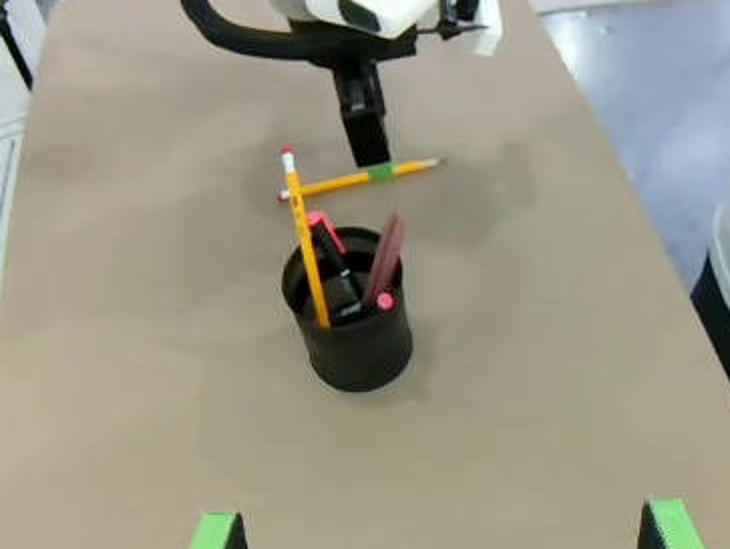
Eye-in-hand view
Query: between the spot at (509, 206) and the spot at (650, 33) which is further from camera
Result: the spot at (650, 33)
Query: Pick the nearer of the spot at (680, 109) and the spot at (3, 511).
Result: the spot at (3, 511)
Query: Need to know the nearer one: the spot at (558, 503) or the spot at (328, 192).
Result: the spot at (558, 503)
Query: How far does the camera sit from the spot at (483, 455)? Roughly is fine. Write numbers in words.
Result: fifty-one centimetres
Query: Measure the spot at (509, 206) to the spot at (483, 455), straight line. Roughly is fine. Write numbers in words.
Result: twenty-three centimetres
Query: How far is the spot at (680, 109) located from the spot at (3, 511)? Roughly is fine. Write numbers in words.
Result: one hundred ninety-nine centimetres
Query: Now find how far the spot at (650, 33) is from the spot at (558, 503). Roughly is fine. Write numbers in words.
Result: two hundred nine centimetres
